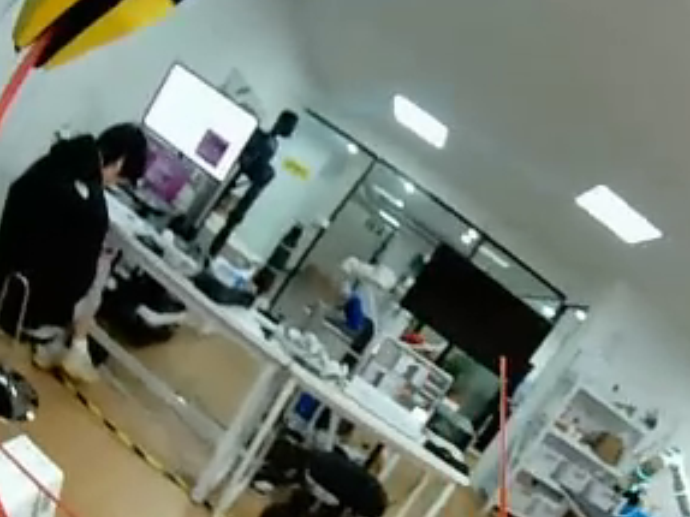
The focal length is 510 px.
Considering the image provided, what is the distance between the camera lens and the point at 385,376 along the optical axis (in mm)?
2107

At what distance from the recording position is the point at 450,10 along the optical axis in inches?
106.15

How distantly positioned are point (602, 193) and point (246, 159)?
243.9 cm

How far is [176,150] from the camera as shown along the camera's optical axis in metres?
2.46

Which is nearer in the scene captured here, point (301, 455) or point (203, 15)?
point (301, 455)

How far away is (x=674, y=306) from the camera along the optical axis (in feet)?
12.68

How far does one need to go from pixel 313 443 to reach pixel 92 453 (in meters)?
1.49

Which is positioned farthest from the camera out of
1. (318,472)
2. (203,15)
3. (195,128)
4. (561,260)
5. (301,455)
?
(561,260)

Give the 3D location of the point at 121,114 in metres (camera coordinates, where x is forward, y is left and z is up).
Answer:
(3.310, 1.657, 1.072)

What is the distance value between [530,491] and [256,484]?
9.361 feet

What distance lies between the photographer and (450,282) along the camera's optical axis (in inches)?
85.26

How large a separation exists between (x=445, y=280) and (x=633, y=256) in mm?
2464

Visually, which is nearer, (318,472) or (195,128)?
(318,472)

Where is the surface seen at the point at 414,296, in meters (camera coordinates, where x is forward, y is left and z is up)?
(2.232, -0.309, -0.171)

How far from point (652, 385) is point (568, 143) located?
2.74 metres

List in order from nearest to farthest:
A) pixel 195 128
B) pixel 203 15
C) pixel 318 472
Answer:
pixel 318 472 → pixel 195 128 → pixel 203 15

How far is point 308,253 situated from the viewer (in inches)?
219.65

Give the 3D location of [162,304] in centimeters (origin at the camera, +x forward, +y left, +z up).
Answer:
(315.1, 120.0, -23.5)

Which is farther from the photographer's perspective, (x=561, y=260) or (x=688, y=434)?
(x=561, y=260)

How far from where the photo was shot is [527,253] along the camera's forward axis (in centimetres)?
525.6

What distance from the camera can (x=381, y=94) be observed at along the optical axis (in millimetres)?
4840

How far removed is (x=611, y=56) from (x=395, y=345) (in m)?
1.66

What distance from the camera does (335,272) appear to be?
5.49 m
